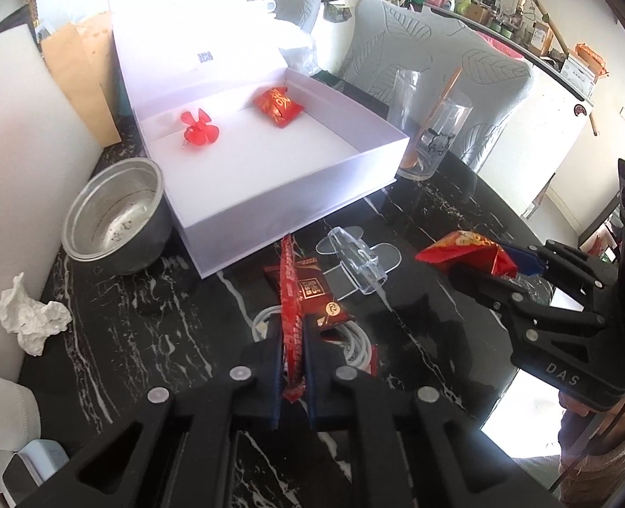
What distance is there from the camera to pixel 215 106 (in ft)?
0.976

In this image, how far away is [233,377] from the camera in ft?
0.241

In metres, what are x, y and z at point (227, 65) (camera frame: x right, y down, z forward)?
(-0.108, -0.250, 0.273)

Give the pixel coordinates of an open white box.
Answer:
(284, 196)

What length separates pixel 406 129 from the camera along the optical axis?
235 millimetres

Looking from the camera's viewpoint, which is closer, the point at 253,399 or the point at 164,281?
the point at 253,399

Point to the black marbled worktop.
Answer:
(137, 343)

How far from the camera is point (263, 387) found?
0.244ft

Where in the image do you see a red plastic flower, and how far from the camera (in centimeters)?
(200,129), 25.8 centimeters

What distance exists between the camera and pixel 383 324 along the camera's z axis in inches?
7.49

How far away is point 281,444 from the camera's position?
136 millimetres

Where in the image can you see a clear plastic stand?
[356,258]

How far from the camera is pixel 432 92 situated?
0.801ft

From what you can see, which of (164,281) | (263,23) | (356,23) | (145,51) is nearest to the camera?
(164,281)

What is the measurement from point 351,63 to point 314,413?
68.3 cm

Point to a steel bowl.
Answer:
(113, 217)

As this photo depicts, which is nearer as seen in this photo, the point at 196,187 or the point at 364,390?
the point at 364,390

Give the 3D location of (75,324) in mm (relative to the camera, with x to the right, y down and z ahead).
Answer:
(-194, 61, 149)

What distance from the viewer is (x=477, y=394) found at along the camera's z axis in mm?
163

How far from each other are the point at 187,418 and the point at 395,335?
160 millimetres

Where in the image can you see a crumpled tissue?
(31,317)

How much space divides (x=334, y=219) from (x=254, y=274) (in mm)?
89

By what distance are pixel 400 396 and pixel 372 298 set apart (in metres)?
0.131
